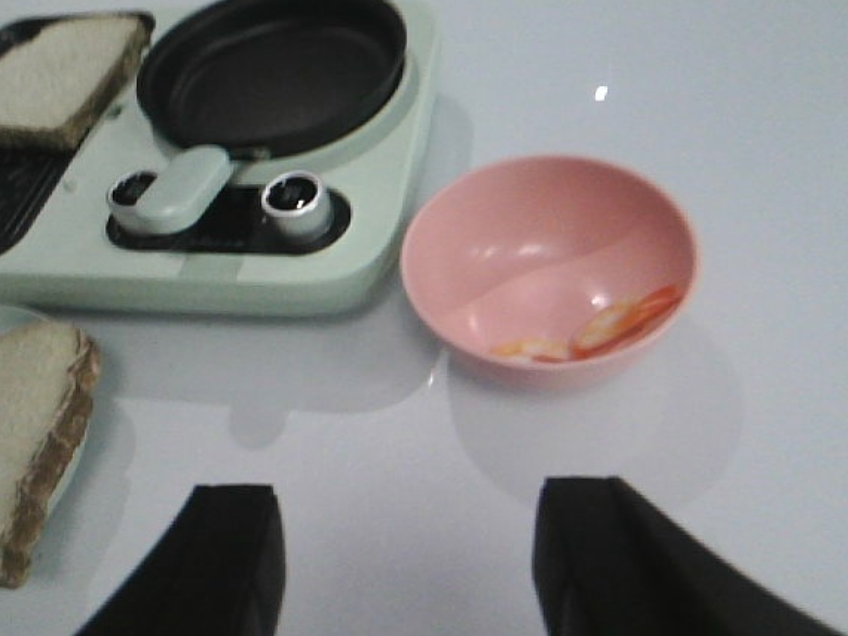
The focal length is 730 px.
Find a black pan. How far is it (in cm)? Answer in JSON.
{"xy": [265, 76], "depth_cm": 45.8}
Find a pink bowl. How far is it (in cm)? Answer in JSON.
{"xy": [535, 241], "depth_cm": 38.8}
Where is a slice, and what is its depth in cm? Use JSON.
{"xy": [3, 437], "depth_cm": 34.3}
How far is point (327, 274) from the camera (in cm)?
35.0
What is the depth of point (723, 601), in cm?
7.6
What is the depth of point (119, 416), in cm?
39.3
